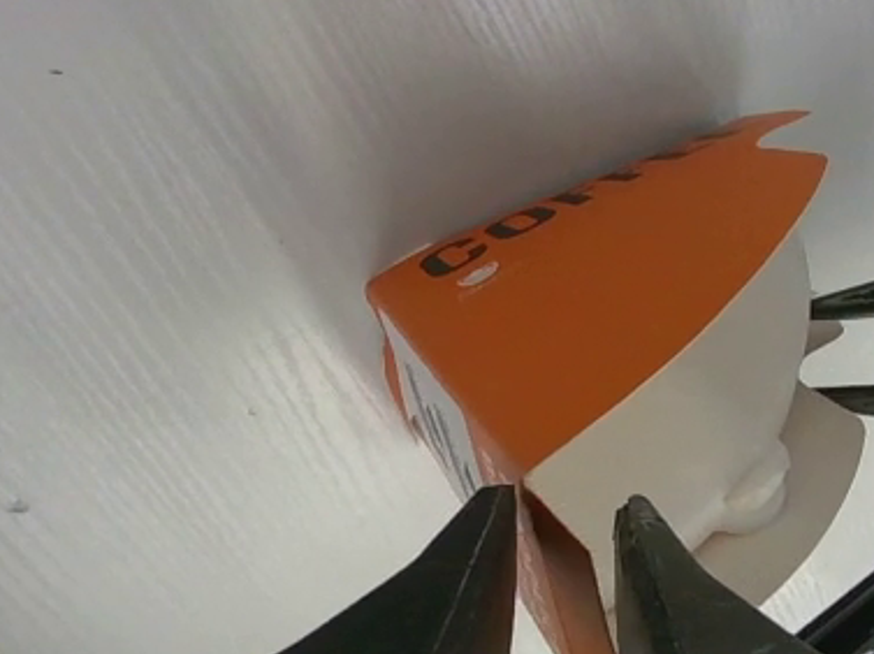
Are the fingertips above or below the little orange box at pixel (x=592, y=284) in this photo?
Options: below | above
below
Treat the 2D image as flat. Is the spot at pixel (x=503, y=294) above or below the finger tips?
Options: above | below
above
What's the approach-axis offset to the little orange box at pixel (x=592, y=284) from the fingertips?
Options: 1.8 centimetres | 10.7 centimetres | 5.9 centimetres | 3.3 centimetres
5.9 centimetres
